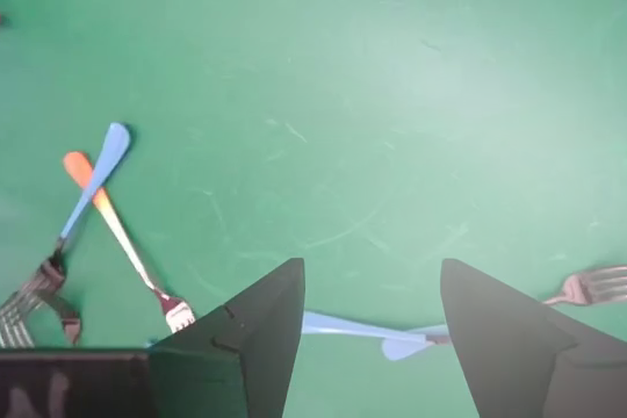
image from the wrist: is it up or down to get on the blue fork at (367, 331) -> Down
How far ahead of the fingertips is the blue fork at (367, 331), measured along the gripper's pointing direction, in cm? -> 12.6 cm
